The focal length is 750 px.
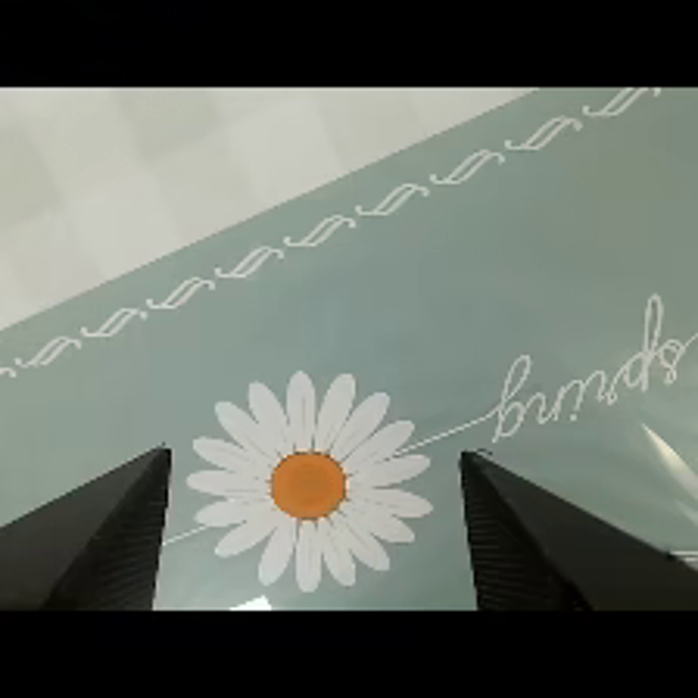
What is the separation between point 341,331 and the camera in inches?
13.65

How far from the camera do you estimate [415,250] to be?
33.7 cm

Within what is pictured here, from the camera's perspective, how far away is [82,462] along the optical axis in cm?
36.4

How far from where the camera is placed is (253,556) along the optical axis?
381mm

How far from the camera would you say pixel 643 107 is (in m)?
0.321

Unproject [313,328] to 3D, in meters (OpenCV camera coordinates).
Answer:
(-0.005, -0.015, 0.346)

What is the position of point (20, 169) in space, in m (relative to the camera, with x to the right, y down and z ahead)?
(-0.132, -0.083, 0.324)

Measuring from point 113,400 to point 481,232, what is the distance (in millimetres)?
187

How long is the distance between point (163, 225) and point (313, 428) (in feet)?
0.384

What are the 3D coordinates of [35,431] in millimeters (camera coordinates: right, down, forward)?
(-139, 34, 359)

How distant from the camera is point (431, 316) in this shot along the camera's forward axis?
0.346m

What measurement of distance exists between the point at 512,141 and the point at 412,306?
3.29 inches

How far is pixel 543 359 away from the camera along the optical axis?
353mm

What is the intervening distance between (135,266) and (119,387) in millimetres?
59

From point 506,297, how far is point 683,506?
0.475ft

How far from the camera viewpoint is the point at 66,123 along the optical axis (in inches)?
12.53

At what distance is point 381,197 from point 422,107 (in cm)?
4.1

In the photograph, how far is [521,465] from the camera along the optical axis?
368 millimetres
